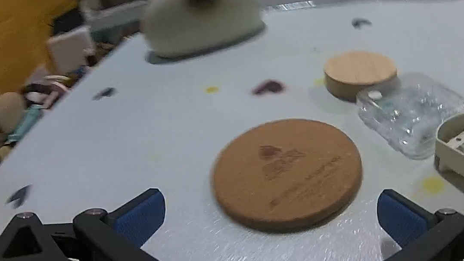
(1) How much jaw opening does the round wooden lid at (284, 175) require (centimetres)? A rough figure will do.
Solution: About 9 cm.
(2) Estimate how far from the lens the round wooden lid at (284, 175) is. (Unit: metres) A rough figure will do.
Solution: I'd estimate 0.20 m.
